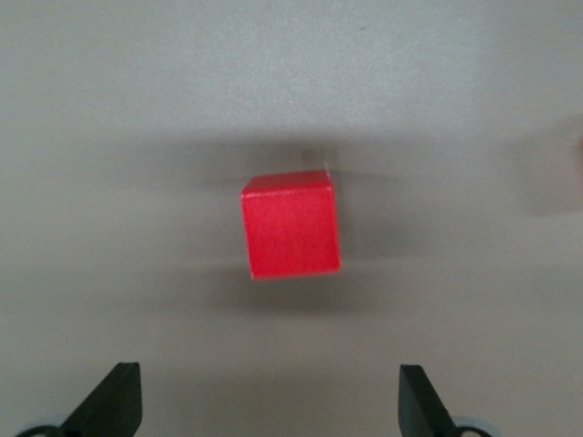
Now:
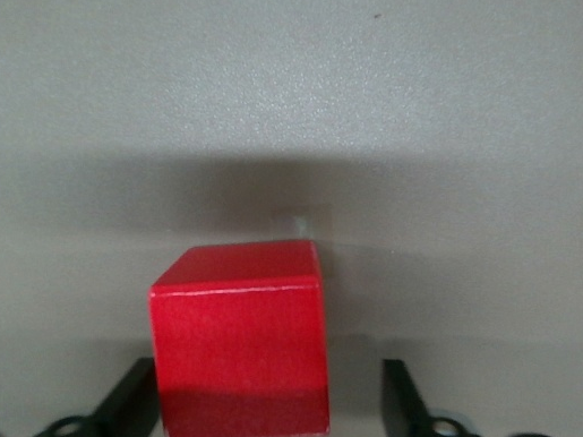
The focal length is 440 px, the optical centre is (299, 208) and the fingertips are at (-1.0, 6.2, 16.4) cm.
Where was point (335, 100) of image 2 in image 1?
[338, 82]
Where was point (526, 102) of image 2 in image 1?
[458, 78]
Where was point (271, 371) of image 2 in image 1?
[307, 234]
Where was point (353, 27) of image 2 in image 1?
[348, 36]
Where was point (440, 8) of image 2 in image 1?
[402, 21]
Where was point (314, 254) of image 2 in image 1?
[328, 176]
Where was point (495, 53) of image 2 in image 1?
[437, 48]
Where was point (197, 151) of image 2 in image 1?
[255, 117]
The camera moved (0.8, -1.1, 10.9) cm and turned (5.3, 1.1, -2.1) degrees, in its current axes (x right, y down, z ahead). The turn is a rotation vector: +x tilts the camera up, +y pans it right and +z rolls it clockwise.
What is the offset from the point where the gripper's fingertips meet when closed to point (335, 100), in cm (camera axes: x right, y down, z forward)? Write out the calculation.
Same point in image 1: (338, 82)
Lens distortion: small
With the camera's turn undone = (338, 82) rotated by (-5.3, -1.1, 2.1) degrees = (332, 126)
Parallax in y = 126 - 100 = 26 px
Pixels from centre = 126 - 208 = -82 px
Depth = (focal length * move down - pixels from centre * move ahead) / parallax = (440 * (-1.1) - (-82) * 10.9) / 26 = (-484 - (-893.8)) / 26 = 409.8 / 26 = 15.8 cm
Right of the camera = (x - centre x) * depth / focal length = (335 - 299) * 15.8 / 440 = 1.3 cm
Down from the camera = (y - centre y) * depth / focal length = (100 - 208) * 15.8 / 440 = -3.9 cm
Offset = (right, down, depth) - fingertips = (1.3, -3.9, 15.8) - (-1.0, 6.2, 16.4) = (2.3, -10.1, -0.6) cm
Between the fingers? no
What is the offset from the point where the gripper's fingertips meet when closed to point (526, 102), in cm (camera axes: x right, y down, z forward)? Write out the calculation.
Same point in image 1: (458, 78)
Lens distortion: small
With the camera's turn undone = (458, 78) rotated by (-5.3, -1.1, 2.1) degrees = (449, 127)
Parallax in x = 449 - 526 = -77 px
Pixels from centre = 449 - 299 = 150 px
Depth = (focal length * move right - pixels from centre * move ahead) / parallax = (440 * 0.8 - 150 * 10.9) / (-77) = (352 - 1635) / (-77) = -1283 / (-77) = 16.7 cm
Right of the camera = (x - centre x) * depth / focal length = (526 - 299) * 16.7 / 440 = 8.6 cm
Down from the camera = (y - centre y) * depth / focal length = (102 - 208) * 16.7 / 440 = -4.0 cm
Offset = (right, down, depth) - fingertips = (8.6, -4.0, 16.7) - (-1.0, 6.2, 16.4) = (9.6, -10.2, 0.3) cm
Between the fingers? no
